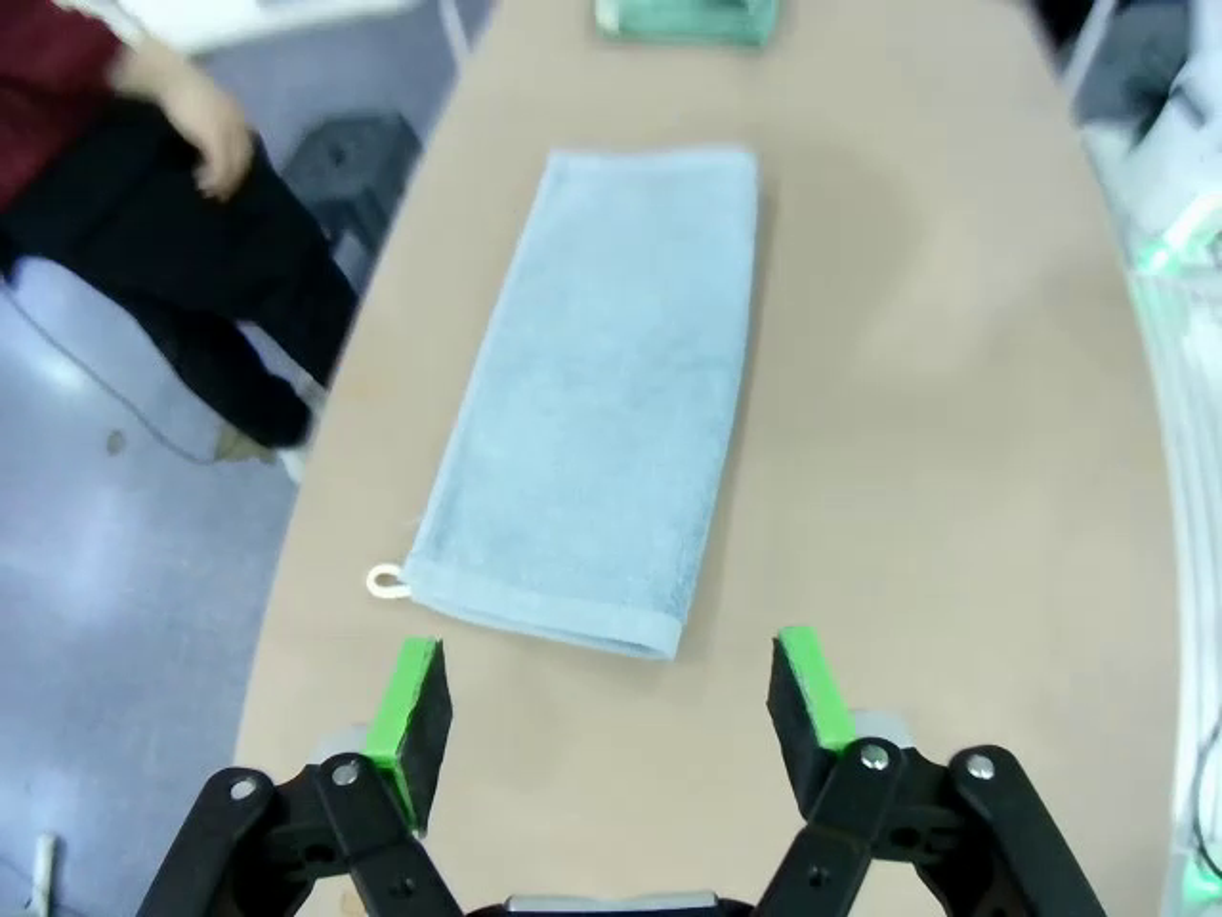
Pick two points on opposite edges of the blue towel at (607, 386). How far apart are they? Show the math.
Physical span ~ 17.4 cm
Endpoints: (478, 355), (734, 418)
Span in the image = sqrt((734 - 478)**2 + (418 - 355)**2) = 264 px
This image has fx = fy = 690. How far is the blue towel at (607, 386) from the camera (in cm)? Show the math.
Distance = focal length * physical span / span in the image = 690 * 17.4 / 264 = 45.5 cm
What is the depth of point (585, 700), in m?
0.368
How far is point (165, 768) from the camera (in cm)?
123.4
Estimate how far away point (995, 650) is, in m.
0.350
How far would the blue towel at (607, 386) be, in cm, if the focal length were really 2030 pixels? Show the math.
Distance = focal length * physical span / span in the image = 2030 * 17.4 / 264 = 133.8 cm
